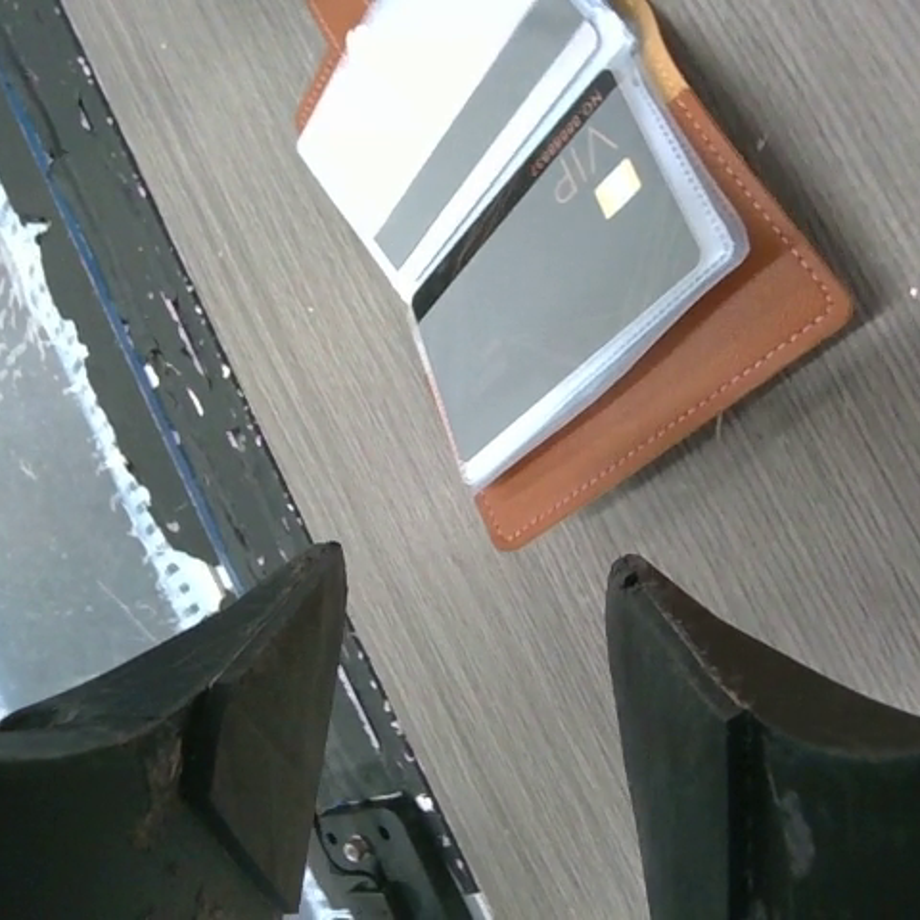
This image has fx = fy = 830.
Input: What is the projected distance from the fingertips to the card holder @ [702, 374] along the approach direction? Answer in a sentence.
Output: Along the gripper's pointing direction, the card holder @ [702, 374] lies ahead of the fingertips by 45 millimetres.
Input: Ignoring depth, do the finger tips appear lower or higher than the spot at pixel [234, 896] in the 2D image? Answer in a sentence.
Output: In the 2D image, the finger tips appear higher than the spot at pixel [234, 896].
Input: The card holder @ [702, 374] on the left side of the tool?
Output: no
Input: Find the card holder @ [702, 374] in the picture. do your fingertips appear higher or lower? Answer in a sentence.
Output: The fingertips are lower in the picture.
